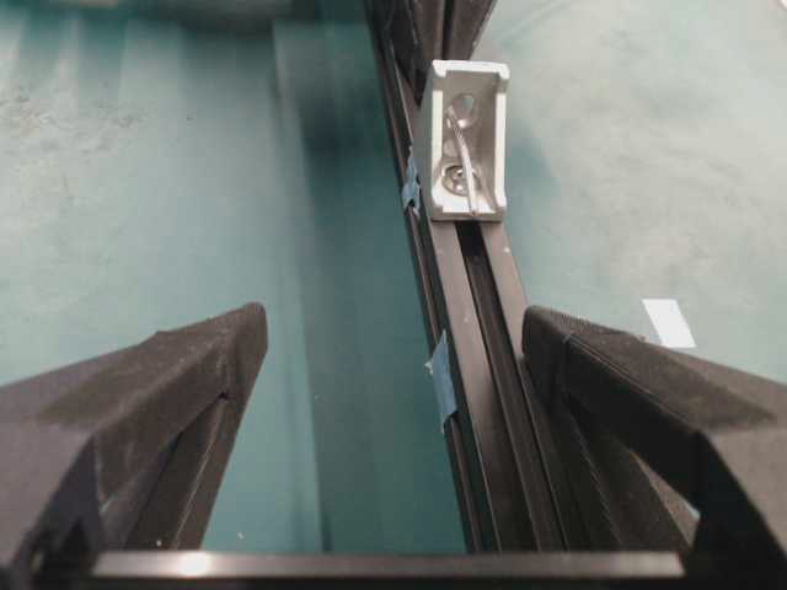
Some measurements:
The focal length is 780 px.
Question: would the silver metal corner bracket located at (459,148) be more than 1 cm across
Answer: Yep.

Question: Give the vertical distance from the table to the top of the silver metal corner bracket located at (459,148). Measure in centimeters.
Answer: 6.4 cm.

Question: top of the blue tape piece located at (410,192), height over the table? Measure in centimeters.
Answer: 3.3 cm.

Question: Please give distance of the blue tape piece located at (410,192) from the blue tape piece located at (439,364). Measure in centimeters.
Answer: 5.4 cm.

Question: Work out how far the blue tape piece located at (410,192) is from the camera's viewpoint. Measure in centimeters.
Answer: 20.9 cm.

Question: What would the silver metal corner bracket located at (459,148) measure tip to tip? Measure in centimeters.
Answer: 3.7 cm.

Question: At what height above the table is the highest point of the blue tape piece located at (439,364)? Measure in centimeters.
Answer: 3.0 cm.

